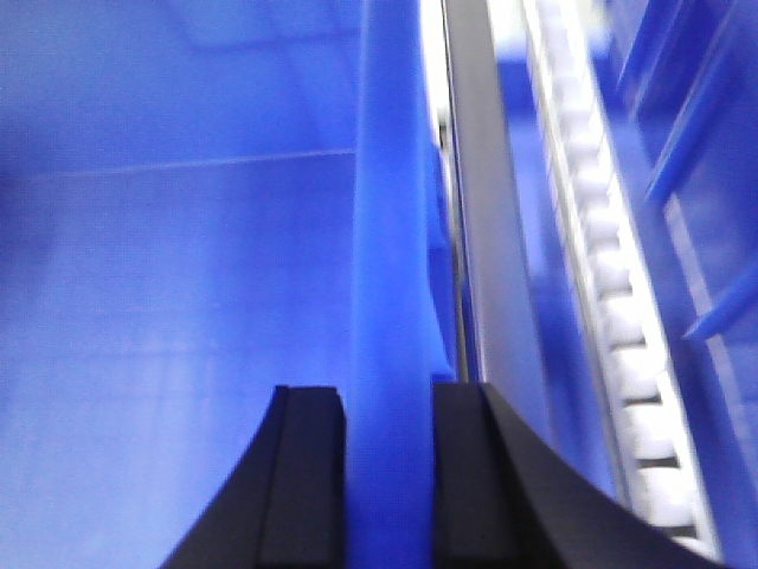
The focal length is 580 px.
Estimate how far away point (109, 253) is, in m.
0.324
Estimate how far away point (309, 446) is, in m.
0.090
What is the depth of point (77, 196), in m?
0.344
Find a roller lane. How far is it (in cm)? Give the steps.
Location: (604, 272)
Edge pixels: (576, 291), (647, 273)
Size in pixels = sqrt((647 - 576)^2 + (291 - 273)^2) = 73 px
True size ≈ 4.4 cm
Depth = focal length * true size / size in pixels = 580 * 4.4 / 73 = 35.0 cm
